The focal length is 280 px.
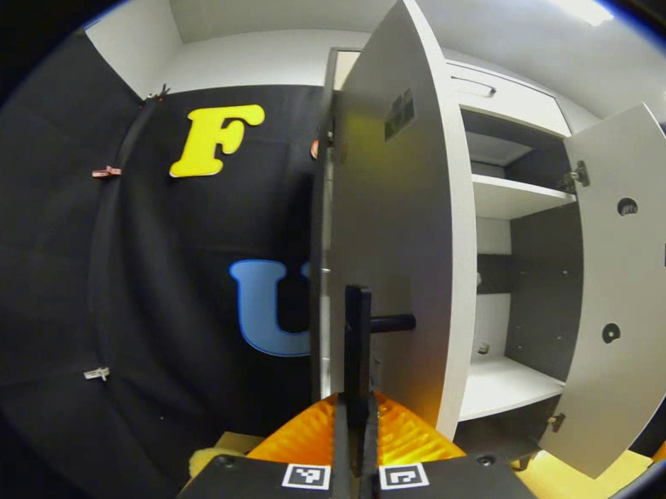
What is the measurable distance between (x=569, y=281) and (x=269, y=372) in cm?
81.5

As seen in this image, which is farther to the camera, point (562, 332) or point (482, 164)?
point (482, 164)

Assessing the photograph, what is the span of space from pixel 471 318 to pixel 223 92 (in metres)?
1.077

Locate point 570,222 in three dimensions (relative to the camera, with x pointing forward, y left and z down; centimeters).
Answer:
(39.5, -47.8, -7.4)

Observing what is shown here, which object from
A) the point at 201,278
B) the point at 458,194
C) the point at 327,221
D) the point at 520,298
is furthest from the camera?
the point at 201,278

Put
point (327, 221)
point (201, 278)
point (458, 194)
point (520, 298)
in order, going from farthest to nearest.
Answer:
point (201, 278) → point (520, 298) → point (327, 221) → point (458, 194)

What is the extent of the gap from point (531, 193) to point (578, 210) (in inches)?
4.77

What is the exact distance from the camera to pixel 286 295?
72.9 cm

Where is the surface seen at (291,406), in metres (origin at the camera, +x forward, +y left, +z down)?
(0.699, 0.138, 0.541)

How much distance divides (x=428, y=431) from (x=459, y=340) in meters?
0.048

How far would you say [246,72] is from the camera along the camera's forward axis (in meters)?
0.808

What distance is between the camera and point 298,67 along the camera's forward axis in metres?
0.834

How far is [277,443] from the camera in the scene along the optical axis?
0.072 meters

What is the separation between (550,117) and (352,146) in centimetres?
48.4

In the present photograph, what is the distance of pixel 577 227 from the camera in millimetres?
373

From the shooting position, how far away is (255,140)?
76.6 cm

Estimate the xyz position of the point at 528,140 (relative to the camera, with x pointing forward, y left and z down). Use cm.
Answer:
(43.8, -41.9, -28.5)

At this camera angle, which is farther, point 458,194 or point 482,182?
point 482,182

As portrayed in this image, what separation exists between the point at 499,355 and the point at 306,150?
2.939 feet

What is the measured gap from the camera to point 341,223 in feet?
0.983

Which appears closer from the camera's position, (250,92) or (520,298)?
(520,298)

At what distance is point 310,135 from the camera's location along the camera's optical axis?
79.1cm

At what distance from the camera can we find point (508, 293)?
637mm
